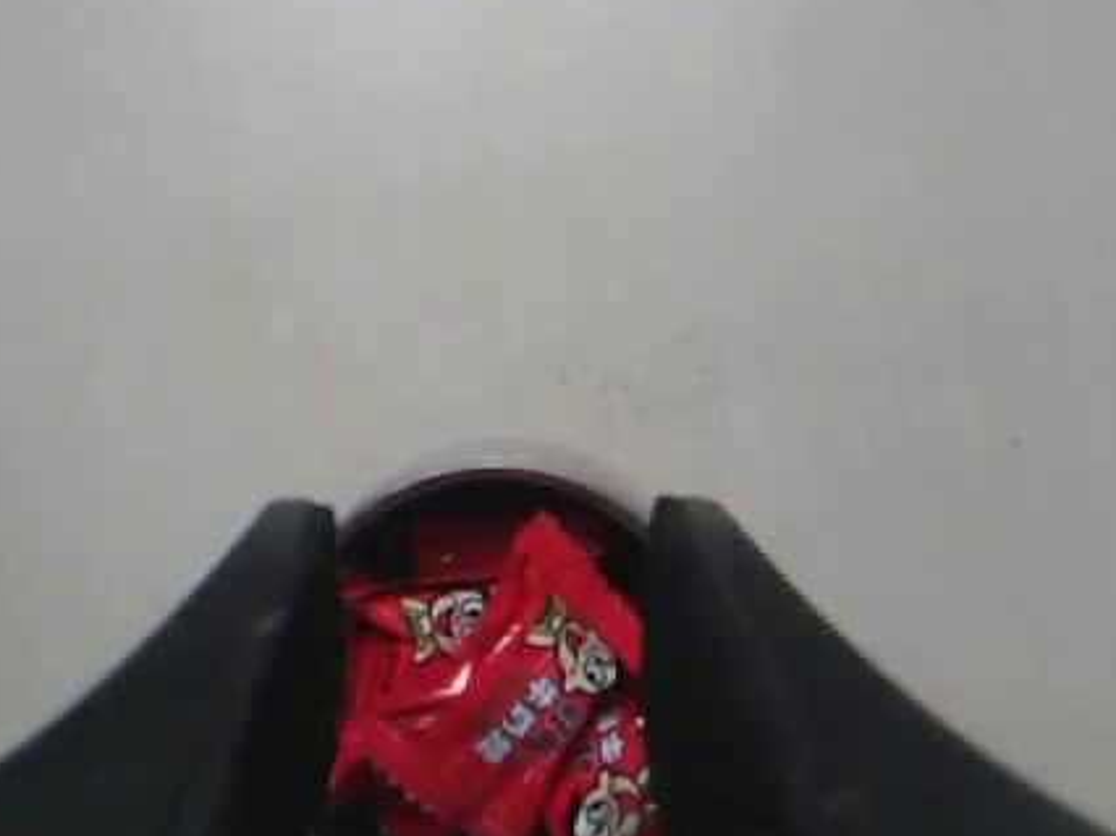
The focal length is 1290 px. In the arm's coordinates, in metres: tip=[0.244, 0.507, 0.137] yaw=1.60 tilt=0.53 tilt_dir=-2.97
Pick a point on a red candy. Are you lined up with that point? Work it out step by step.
Red candy: pixel (598, 813)
Where the gripper would land: (526, 541)
Error right in the image ≈ 0.011 m
Error up in the image ≈ -0.035 m
Image right, in the arm's axes = (cos(yaw), sin(yaw)) = (cos(1.60), sin(1.60)) = (-0.029, 1.000)
Image up, in the arm's axes = (-sin(yaw), cos(yaw)) = (-1.000, -0.029)
Move = error right × image right + error up × image up = 0.011 × (-0.029, 1.000) + (-0.035) × (-1.000, -0.029) = (0.035, 0.012) m
Target = tip + move = (0.244, 0.507) + (0.035, 0.012) = (0.279, 0.519) m
Length of the move = √(0.035² + 0.012²) = 0.037 m
Lined up (within 0.02 m)? 0.037 ≥ 0.02, so no
